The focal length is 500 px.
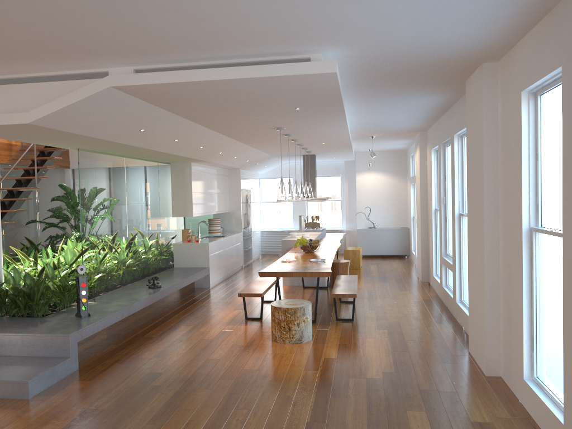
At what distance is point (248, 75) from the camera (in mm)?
3777

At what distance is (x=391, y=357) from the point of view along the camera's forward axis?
4875mm

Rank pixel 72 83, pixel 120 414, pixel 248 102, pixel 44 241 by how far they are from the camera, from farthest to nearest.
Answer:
pixel 44 241, pixel 248 102, pixel 72 83, pixel 120 414

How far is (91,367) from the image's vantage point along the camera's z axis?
4805mm

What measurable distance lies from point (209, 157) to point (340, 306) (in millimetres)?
3408

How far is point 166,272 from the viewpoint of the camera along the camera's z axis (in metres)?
8.38

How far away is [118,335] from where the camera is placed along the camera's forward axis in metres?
5.93

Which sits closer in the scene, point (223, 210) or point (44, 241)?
point (44, 241)

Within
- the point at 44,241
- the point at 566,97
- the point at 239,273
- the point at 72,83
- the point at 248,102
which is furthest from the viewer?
the point at 239,273

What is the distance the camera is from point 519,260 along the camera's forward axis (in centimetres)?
374

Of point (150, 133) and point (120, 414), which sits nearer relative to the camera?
point (120, 414)

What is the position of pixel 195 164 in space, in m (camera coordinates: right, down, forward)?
(-1.66, -0.92, 9.13)

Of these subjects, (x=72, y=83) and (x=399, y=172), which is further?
(x=399, y=172)

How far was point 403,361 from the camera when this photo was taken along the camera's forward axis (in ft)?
15.6

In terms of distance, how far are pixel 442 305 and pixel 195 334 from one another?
3.52 metres

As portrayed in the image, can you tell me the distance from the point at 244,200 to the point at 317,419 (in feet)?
27.4

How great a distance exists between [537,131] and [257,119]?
313cm

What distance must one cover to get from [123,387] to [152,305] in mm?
2931

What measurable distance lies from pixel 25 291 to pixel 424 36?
474 cm

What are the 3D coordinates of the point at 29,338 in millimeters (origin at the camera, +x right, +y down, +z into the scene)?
(-2436, 1182, 4711)

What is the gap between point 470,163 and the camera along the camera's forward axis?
4.79 meters

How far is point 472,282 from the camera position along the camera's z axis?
477cm

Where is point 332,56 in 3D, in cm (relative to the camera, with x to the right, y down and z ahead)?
(37, -124, 389)
